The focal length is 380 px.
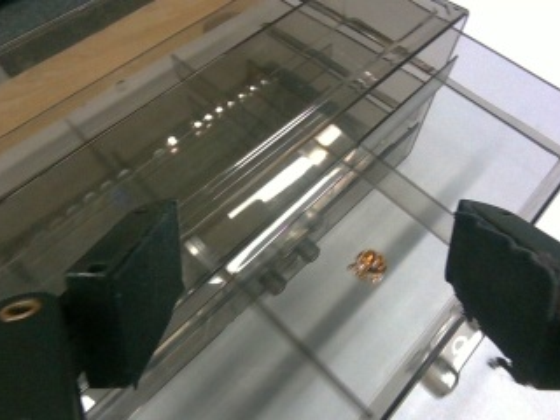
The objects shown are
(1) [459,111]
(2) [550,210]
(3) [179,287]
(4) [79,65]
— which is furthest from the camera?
(4) [79,65]

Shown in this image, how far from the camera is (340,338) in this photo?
20.1cm

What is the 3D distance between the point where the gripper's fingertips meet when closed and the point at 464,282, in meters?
0.043

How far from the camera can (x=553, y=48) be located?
1.004ft

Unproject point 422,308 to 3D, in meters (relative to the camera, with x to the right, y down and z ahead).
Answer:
(0.078, 0.054, 0.207)

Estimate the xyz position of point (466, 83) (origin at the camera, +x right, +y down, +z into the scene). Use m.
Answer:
(0.091, -0.062, 0.184)

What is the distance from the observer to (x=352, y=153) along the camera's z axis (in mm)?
161

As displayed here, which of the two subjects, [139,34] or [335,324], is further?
[139,34]

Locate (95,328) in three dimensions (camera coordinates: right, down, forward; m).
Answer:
(-0.033, 0.021, 0.068)

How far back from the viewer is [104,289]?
6.5 centimetres

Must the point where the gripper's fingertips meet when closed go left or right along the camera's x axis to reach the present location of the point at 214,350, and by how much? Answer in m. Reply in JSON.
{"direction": "left", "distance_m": 0.044}

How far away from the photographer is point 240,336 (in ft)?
0.663

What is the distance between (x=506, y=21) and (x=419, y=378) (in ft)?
1.110

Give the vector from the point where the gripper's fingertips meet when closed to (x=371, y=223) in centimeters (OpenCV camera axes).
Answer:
(4.7, 0.0, 12.0)

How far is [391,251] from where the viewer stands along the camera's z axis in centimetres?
22.4

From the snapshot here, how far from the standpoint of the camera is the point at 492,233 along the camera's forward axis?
80 millimetres

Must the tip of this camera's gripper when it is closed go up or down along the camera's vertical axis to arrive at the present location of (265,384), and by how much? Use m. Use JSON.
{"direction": "down", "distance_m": 0.080}

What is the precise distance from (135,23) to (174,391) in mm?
333

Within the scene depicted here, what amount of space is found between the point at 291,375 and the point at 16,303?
0.503 ft

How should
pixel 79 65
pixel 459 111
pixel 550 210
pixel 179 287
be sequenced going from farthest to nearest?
pixel 79 65 → pixel 459 111 → pixel 550 210 → pixel 179 287

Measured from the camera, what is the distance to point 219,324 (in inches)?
7.53

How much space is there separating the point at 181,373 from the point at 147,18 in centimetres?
32.9

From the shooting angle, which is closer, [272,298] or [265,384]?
[265,384]

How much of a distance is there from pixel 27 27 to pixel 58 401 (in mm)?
1717

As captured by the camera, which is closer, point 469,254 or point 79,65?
point 469,254

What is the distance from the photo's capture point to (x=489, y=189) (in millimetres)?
243

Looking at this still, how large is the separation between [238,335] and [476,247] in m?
0.147
